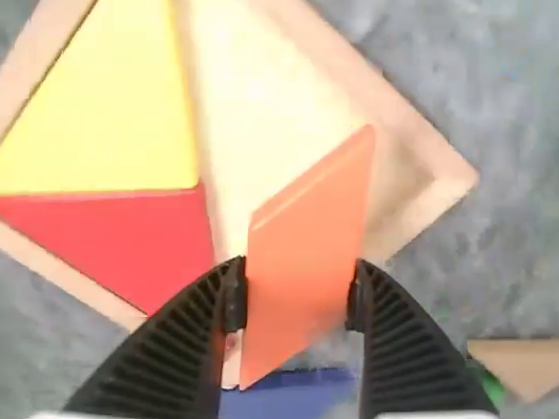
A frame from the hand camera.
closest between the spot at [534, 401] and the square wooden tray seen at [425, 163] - The square wooden tray seen at [425, 163].
